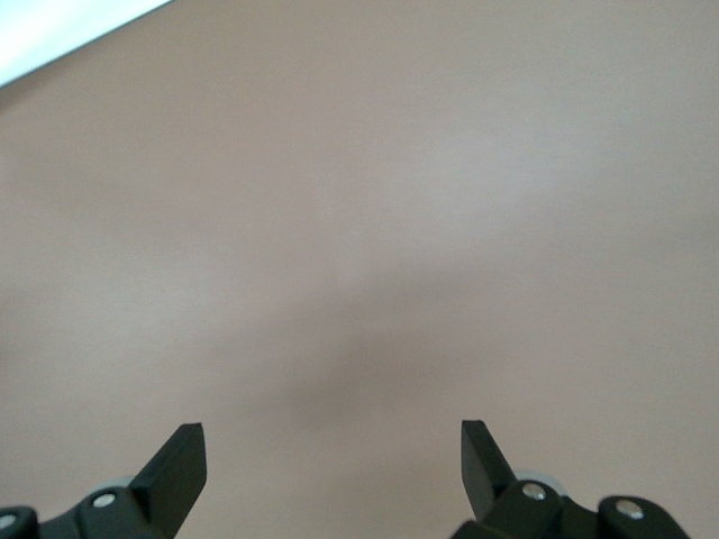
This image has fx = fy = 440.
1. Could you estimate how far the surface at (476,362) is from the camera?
About 51.7 cm.
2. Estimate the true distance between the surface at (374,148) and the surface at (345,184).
About 5.3 cm.
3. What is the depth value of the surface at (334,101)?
About 50.5 cm.
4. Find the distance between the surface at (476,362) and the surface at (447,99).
About 30.5 cm.
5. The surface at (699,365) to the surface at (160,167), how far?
About 69.0 cm.
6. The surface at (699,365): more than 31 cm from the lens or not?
Yes.
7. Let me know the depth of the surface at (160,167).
About 56.0 cm.
